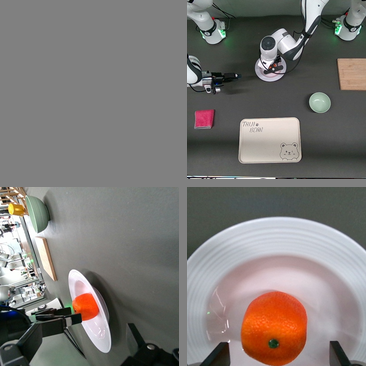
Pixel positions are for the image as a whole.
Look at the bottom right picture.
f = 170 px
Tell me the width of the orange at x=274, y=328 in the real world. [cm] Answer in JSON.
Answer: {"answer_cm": 5.6}
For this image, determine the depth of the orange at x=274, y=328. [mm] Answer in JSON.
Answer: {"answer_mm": 135}
